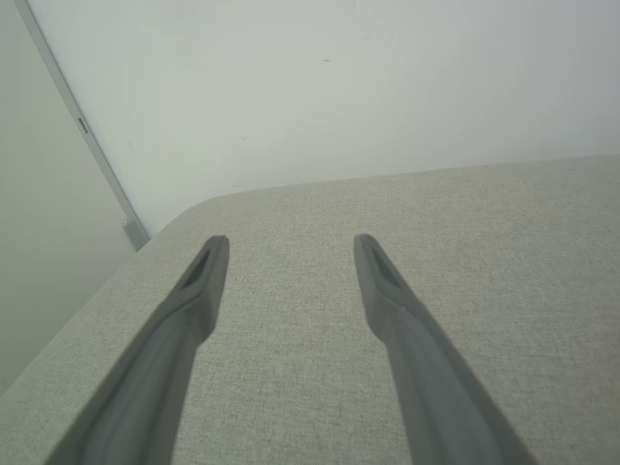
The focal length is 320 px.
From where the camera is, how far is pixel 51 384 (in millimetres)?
273

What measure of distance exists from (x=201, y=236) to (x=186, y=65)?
0.424 m

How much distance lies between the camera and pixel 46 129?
26.50 inches

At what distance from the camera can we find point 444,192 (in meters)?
0.385

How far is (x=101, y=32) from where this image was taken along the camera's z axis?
63.1 cm

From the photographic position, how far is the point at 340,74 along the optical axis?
587mm

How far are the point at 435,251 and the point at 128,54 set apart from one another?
0.742 meters

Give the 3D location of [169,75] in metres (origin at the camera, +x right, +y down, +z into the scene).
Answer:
(-0.304, -0.342, 0.658)

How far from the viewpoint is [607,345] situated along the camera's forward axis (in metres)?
0.191

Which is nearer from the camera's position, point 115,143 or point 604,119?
point 604,119

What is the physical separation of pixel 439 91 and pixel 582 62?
0.227m

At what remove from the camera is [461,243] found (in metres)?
0.294

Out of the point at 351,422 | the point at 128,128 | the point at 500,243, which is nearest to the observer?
the point at 351,422

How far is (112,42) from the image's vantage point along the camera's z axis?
64.0cm

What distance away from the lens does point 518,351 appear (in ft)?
0.662

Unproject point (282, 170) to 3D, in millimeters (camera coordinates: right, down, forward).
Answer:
(-63, -144, 728)

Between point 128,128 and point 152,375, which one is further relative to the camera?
point 128,128

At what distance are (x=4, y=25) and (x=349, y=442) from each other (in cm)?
93.2

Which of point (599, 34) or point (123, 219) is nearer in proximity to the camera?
point (599, 34)

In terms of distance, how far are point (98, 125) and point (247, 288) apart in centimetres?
74.1

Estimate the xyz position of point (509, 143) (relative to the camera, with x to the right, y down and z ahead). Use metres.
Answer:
(0.381, -0.169, 0.590)

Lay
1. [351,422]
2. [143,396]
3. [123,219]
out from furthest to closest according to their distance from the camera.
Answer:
[123,219] > [351,422] > [143,396]

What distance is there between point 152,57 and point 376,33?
1.525 ft
